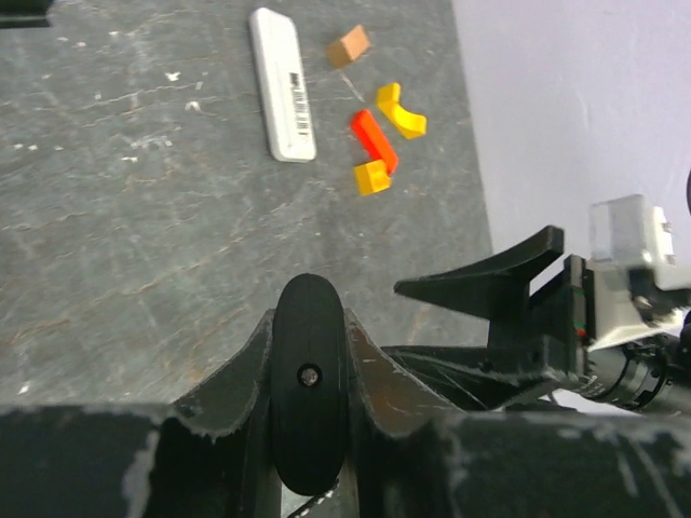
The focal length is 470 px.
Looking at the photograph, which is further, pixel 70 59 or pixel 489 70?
pixel 489 70

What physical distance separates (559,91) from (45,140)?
2.458ft

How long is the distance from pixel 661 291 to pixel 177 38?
34.2cm

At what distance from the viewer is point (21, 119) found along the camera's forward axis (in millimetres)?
246

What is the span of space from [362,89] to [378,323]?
26.5 cm

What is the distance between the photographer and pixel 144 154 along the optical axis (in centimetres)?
30.4

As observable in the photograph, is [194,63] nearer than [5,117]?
No

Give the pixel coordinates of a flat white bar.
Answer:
(284,85)

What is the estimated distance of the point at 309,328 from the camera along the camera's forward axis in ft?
0.291

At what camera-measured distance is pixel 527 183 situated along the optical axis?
805mm

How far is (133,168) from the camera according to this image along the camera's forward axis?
0.973 ft

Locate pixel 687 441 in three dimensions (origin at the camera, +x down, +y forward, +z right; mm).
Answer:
(13, 34, 24)

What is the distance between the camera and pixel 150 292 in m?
0.297

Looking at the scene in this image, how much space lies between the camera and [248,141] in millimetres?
383

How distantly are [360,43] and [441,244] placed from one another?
0.285 metres

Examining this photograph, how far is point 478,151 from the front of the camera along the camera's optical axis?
2.775ft

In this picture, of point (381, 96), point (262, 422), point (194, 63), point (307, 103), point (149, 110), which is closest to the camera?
point (262, 422)

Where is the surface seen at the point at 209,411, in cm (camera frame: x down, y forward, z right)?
(2.4, 7.2, -2.1)
